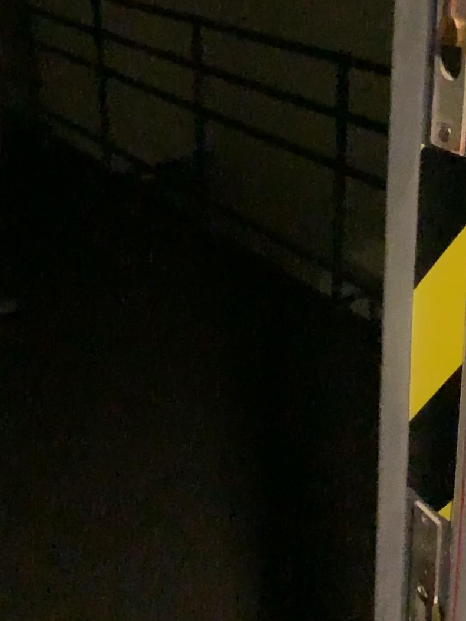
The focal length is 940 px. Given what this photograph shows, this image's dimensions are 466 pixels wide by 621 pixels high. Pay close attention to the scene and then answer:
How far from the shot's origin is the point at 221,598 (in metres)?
2.08

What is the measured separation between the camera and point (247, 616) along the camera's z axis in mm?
2030

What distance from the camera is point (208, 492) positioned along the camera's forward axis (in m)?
2.40

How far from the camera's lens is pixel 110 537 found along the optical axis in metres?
2.26

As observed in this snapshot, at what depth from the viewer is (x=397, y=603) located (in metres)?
0.65
